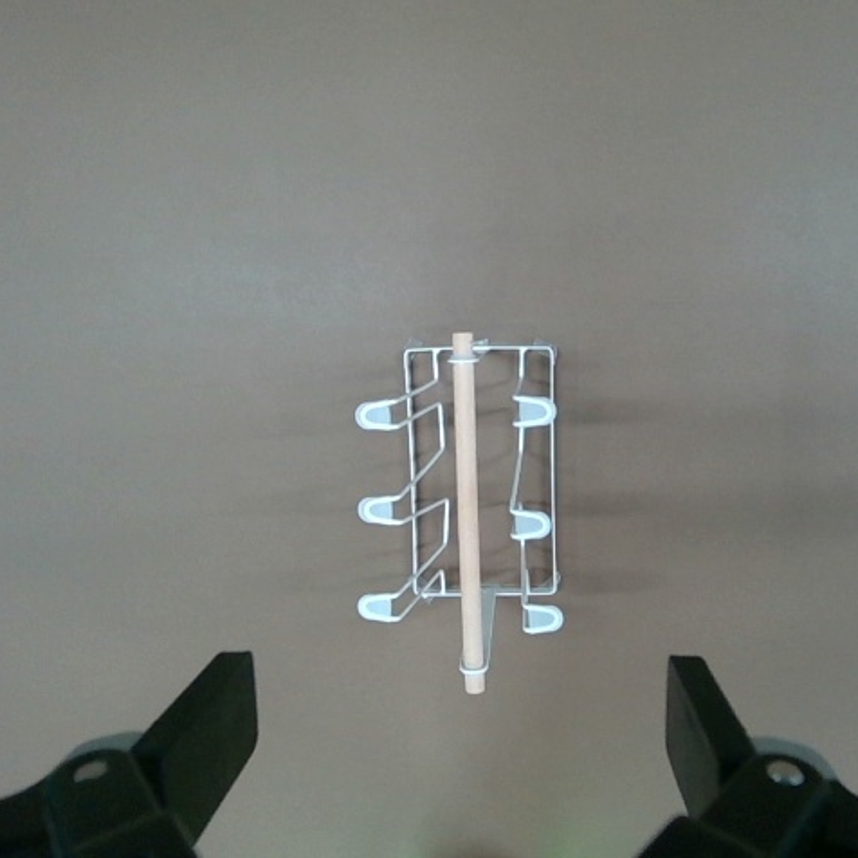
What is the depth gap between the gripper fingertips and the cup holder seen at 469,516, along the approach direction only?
30.3 centimeters.

